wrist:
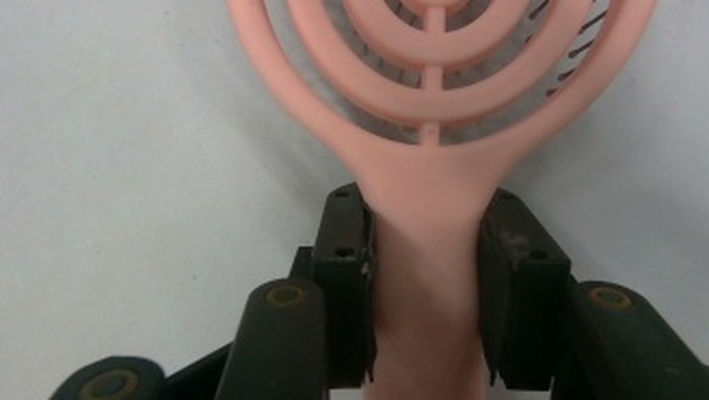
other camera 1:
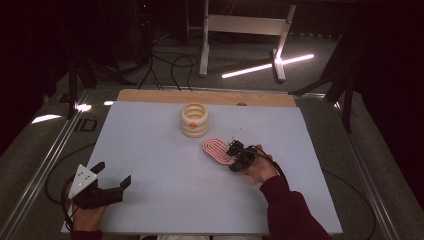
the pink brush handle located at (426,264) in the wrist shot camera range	7.3 cm.
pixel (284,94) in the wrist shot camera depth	7.1 cm.
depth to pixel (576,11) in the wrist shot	6.6 cm.
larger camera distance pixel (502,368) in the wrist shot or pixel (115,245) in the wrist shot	Pixel (115,245) in the wrist shot.
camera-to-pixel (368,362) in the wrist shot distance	6.9 cm.
